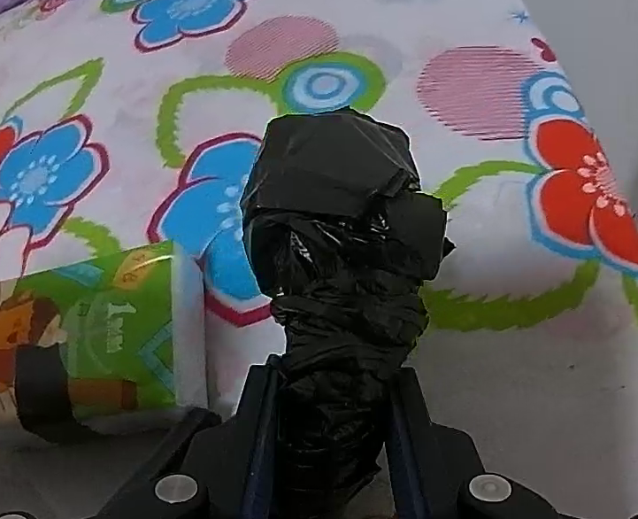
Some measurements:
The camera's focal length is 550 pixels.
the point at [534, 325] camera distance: 5.7 in.
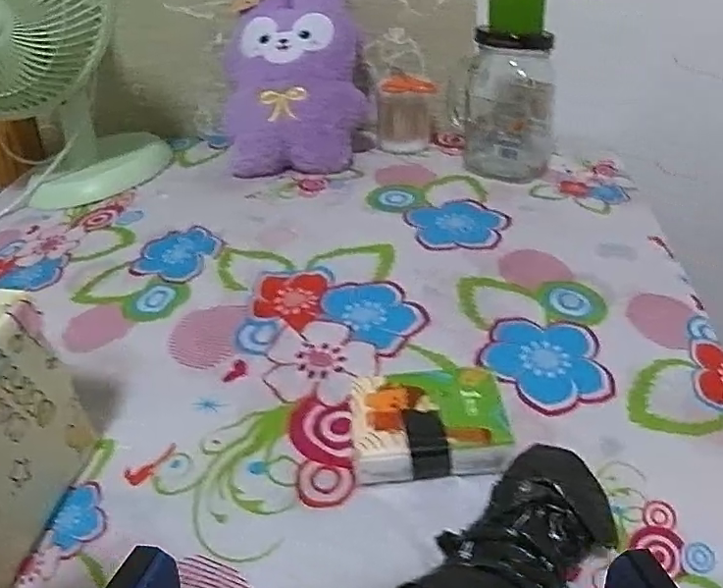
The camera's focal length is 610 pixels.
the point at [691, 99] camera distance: 23.8 in.
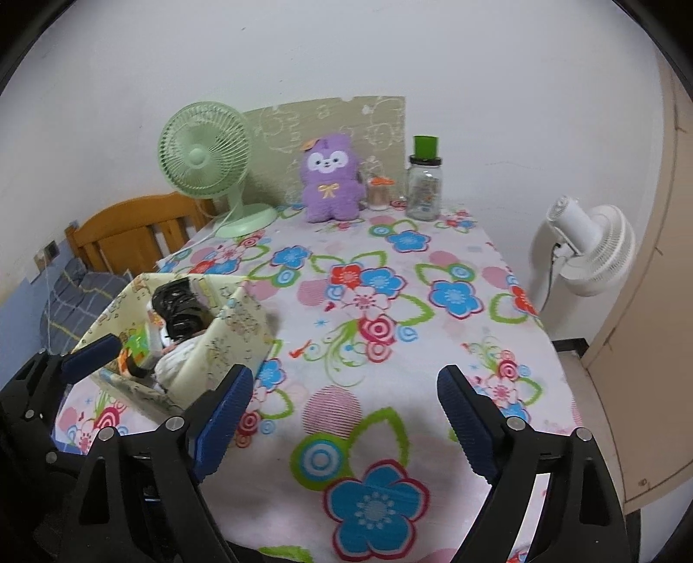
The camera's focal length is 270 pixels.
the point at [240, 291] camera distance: 9.5 in.
